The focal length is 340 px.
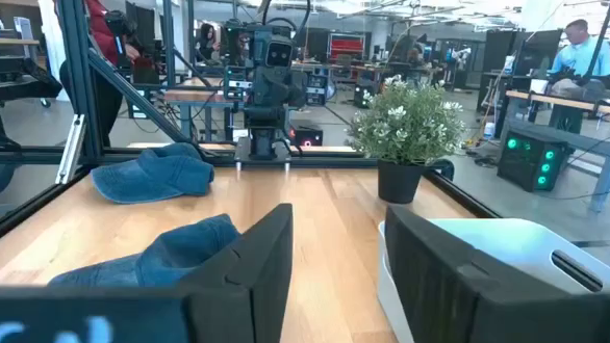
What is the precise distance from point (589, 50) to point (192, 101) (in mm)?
3587

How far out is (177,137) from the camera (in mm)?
746

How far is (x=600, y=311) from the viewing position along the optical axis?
3.6cm

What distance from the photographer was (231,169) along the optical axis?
75.3 cm

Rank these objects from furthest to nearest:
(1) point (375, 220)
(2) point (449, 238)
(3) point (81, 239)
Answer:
(1) point (375, 220) > (3) point (81, 239) > (2) point (449, 238)

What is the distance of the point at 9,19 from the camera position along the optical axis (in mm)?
3865

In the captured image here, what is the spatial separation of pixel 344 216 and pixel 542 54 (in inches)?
151.52

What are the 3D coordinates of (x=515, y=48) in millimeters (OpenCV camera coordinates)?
(2238, -1309, 3551)

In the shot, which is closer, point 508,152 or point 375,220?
point 375,220

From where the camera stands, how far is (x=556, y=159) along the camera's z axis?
10.475 ft

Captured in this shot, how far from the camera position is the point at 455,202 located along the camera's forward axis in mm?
658

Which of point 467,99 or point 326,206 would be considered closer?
point 326,206

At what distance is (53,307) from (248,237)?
0.154ft

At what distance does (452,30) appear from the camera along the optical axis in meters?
4.256

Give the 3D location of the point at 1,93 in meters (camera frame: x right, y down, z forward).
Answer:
(-0.664, -0.172, 0.730)

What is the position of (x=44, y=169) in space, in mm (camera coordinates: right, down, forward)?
(-567, -3, 725)

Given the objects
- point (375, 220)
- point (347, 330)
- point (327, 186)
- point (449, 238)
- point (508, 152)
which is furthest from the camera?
point (508, 152)

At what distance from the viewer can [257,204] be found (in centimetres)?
59.4

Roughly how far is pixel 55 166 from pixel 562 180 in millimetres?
4385

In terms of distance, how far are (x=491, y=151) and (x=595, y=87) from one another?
4.309 feet

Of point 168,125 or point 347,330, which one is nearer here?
point 347,330

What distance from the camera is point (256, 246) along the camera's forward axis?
0.075 m

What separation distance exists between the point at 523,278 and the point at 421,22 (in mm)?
4831
